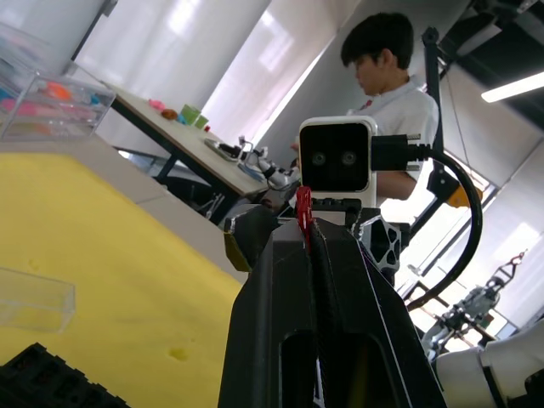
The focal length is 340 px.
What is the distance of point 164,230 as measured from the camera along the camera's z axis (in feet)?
1.786

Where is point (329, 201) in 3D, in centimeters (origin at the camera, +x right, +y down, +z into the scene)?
(3.6, 0.2, 20.8)

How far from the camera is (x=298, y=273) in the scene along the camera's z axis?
0.219ft

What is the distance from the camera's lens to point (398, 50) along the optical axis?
1.065 metres

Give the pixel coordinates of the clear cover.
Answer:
(33, 300)

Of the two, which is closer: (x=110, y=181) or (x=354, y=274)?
(x=354, y=274)

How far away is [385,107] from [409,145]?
3.097 feet

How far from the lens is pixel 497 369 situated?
0.282 meters

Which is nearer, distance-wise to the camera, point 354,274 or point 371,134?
point 354,274

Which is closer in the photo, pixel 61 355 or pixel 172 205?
pixel 61 355

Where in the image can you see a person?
(387, 76)

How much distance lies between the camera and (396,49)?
1.063 m

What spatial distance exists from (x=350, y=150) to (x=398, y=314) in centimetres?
15.6

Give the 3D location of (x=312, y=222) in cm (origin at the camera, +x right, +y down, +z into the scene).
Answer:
(1.1, 0.6, 8.9)

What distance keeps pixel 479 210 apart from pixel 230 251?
136 mm

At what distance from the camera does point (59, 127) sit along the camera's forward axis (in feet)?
1.967

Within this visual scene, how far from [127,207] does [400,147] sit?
45.5cm

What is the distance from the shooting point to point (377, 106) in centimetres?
108.6

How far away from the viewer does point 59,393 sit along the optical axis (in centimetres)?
18.8
